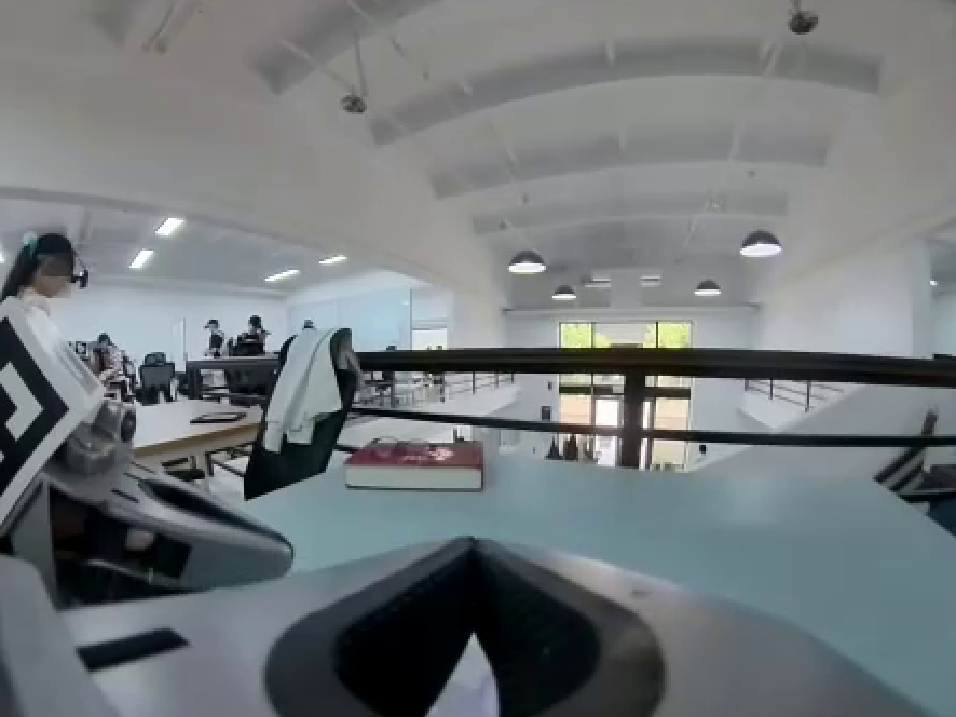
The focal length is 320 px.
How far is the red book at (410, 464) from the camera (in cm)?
64.2
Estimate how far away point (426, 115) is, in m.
2.966
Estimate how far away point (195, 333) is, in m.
4.451
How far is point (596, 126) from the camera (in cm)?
318.5
